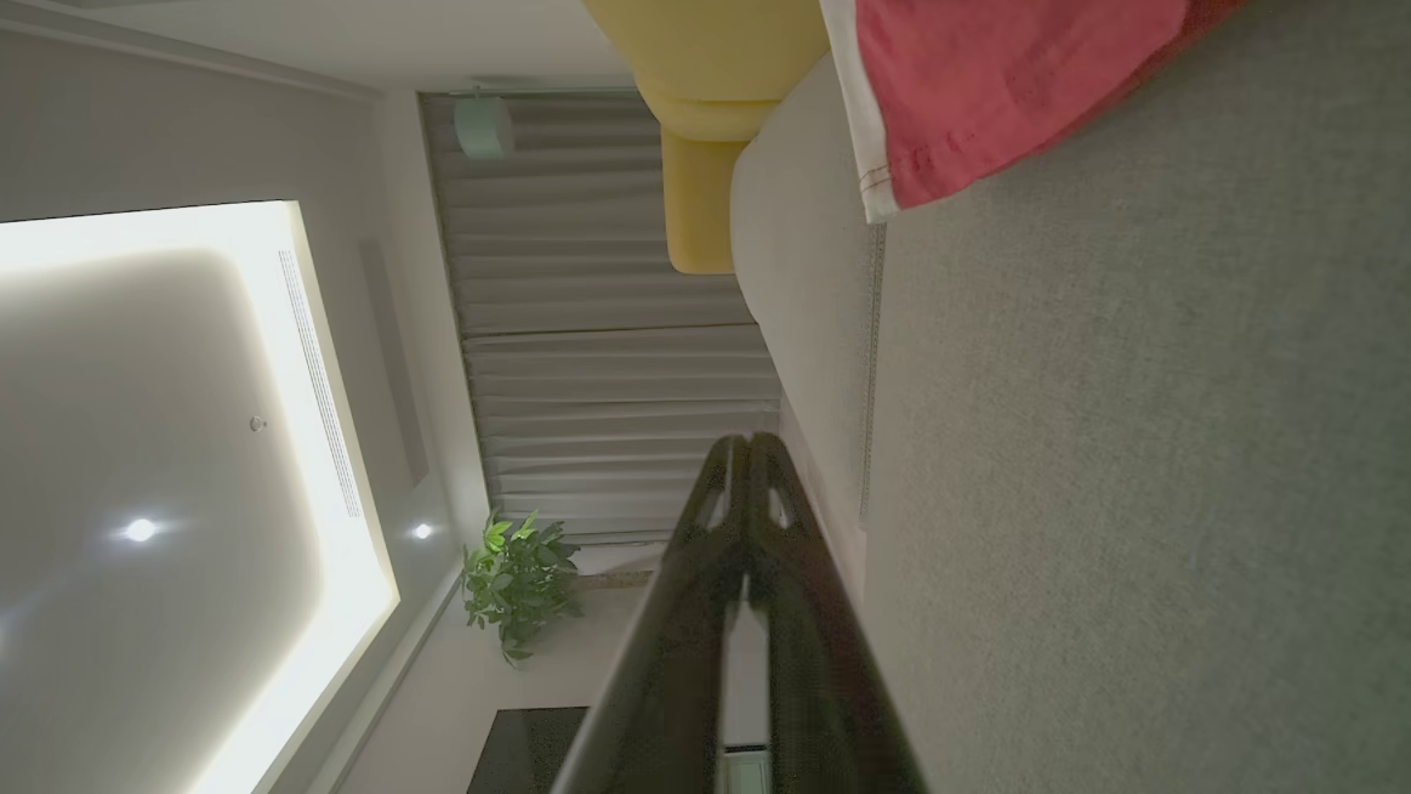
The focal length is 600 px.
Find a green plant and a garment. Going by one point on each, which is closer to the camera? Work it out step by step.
Green plant: pixel (517, 582), depth ≈ 335.5 cm
Garment: pixel (1008, 40), depth ≈ 14.7 cm
Comparison: 14.7 < 335.5
Closer to the camera: garment
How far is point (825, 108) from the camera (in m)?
0.669
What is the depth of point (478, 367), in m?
3.866
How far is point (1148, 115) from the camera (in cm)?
15.0
